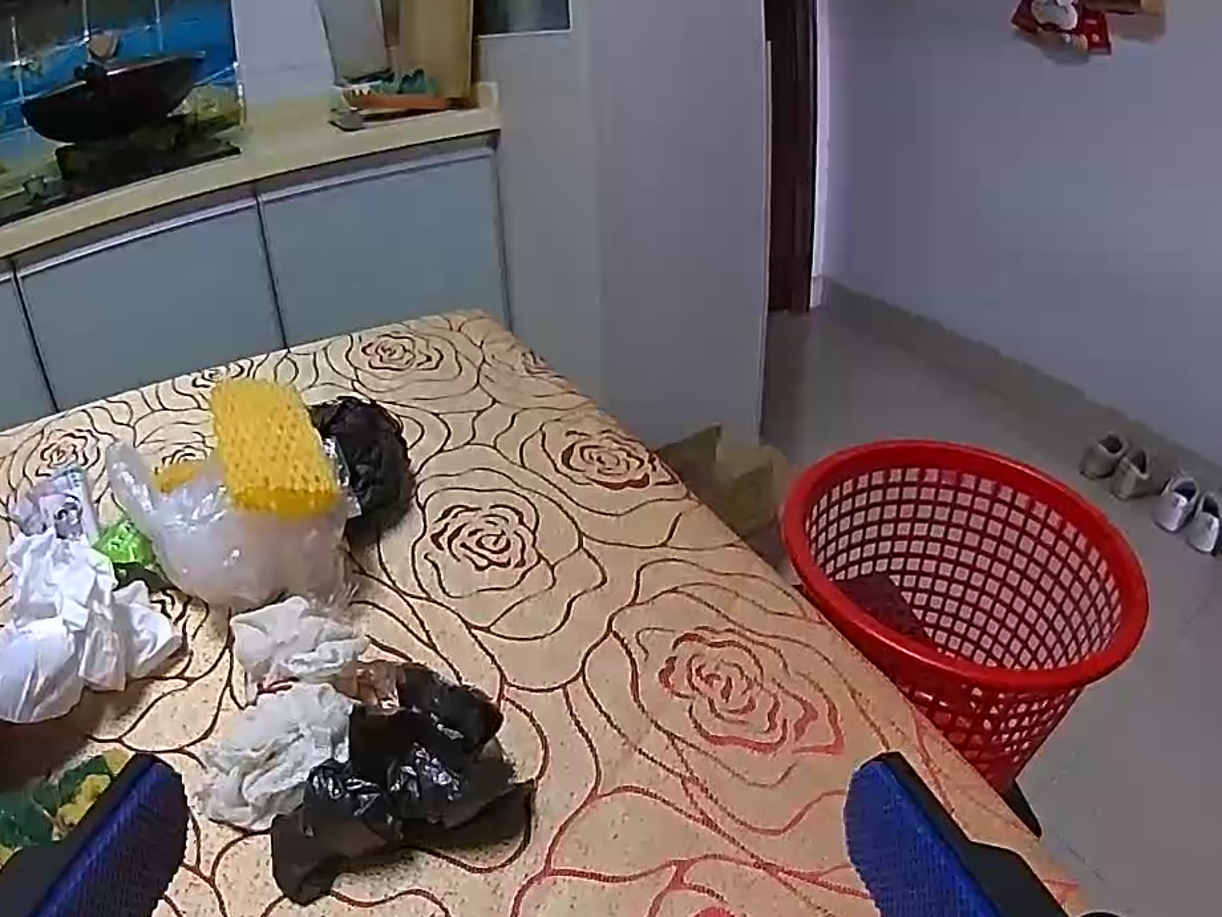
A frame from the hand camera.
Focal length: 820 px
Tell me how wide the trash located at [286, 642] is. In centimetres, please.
5.0 cm
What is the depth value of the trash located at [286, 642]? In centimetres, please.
29.2 cm
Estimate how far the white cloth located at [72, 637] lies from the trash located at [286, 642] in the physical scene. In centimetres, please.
9.6 cm
